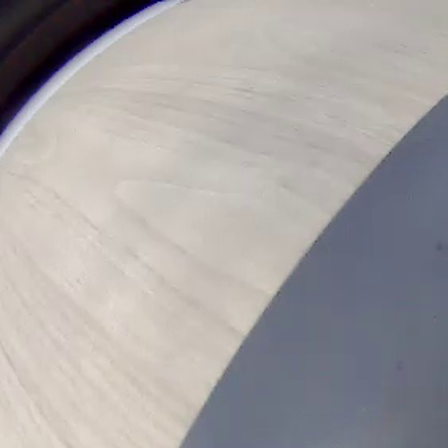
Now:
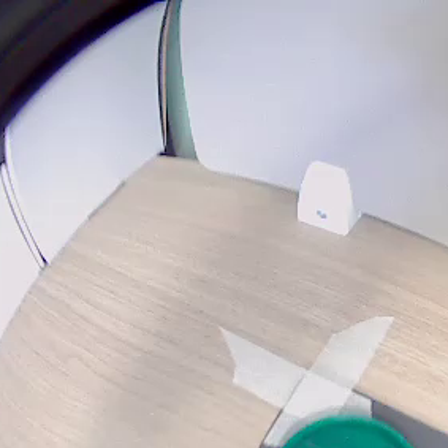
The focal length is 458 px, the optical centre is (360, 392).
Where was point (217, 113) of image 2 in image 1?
out of view
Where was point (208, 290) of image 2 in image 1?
out of view
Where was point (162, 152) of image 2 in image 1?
out of view
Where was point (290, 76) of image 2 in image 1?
out of view
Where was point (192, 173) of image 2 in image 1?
out of view
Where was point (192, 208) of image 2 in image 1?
out of view
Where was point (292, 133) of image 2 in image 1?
out of view
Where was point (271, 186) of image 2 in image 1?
out of view
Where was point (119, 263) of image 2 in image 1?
out of view
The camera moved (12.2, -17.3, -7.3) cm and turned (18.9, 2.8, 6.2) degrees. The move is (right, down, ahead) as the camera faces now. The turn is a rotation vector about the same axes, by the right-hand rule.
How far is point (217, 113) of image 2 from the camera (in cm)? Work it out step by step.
Same point in image 1: out of view, so can't triangulate
Estimated depth ≈ 26.5 cm
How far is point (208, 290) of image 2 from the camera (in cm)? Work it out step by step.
Same point in image 1: out of view, so can't triangulate
Estimated depth ≈ 30.3 cm
